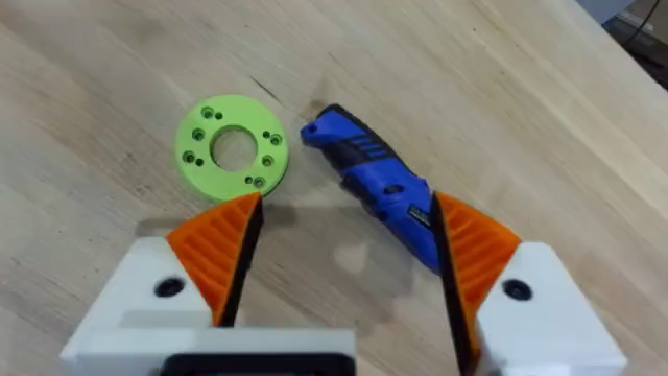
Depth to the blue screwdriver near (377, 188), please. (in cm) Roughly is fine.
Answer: 30
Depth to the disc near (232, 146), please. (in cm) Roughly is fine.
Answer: 32
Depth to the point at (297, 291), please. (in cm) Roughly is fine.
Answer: 33
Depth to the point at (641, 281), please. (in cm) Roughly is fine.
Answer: 42
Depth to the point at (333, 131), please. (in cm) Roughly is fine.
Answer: 31
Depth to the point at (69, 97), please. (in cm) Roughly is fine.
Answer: 29
